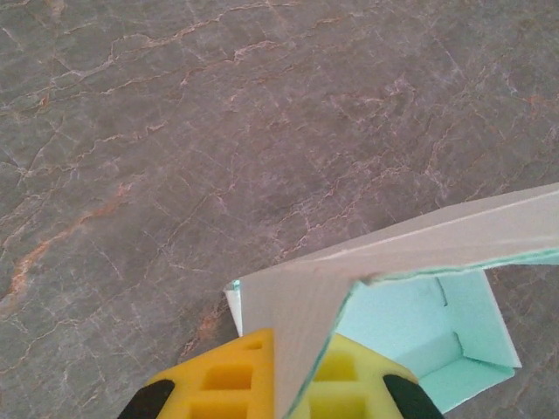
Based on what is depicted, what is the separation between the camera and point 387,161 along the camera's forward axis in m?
0.276

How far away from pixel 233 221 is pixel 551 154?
30.0 cm

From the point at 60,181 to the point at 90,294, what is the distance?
7.7cm

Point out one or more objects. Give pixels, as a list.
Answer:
- paper box (419, 245)

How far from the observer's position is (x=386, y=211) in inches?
10.32

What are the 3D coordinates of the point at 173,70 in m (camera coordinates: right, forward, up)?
(-0.078, 0.261, 0.107)

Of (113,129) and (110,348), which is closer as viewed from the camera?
(110,348)

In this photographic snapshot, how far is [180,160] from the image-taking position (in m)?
0.241

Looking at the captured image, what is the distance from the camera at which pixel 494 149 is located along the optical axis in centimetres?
30.3

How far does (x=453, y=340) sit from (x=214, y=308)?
169 millimetres

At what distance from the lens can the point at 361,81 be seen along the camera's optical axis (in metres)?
0.294

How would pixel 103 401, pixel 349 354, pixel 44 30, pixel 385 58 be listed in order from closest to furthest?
pixel 349 354
pixel 103 401
pixel 44 30
pixel 385 58

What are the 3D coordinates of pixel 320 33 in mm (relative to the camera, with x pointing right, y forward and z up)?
(40, 301, 156)

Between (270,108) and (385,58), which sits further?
(385,58)

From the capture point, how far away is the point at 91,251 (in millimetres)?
212

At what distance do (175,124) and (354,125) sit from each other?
0.140m

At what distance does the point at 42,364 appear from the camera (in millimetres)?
190

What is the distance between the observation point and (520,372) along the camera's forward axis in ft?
0.807
